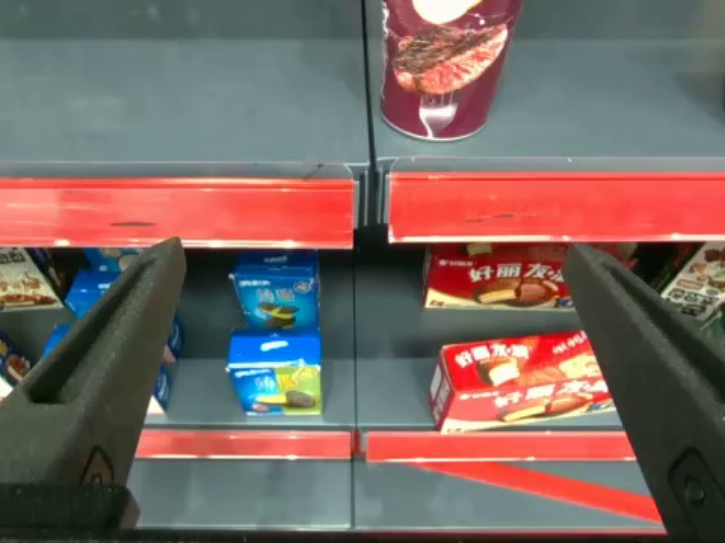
> Estimate the true distance between the spot at 59,220 and the maroon can at 447,64.
A) 22.5 cm
B) 11.6 cm
C) 43.6 cm
A) 22.5 cm
> What's the depth to the spot at 438,26?
A) 11.7 cm
B) 6.0 cm
C) 44.5 cm
D) 22.8 cm
D) 22.8 cm
> What's the 3D distance the spot at 438,26 to the spot at 263,504?
A) 49.7 cm
B) 75.2 cm
B) 75.2 cm
> Is the spot at 488,453 or is the spot at 204,186 the farther one from the camera?
A) the spot at 204,186
B) the spot at 488,453
B) the spot at 488,453
> Could you estimate how far the maroon can at 447,64 is from the camera?
A) 24.1 cm
B) 17.0 cm
C) 34.1 cm
A) 24.1 cm
> Give me the depth of the spot at 59,220.
A) 26.9 cm
B) 16.8 cm
A) 26.9 cm
> depth of the spot at 388,311
A) 111.7 cm
B) 38.2 cm
C) 65.3 cm
C) 65.3 cm
> Give me the range from the camera to the spot at 687,435.
A) 15.1 cm
B) 2.3 cm
C) 8.0 cm
D) 4.3 cm
C) 8.0 cm
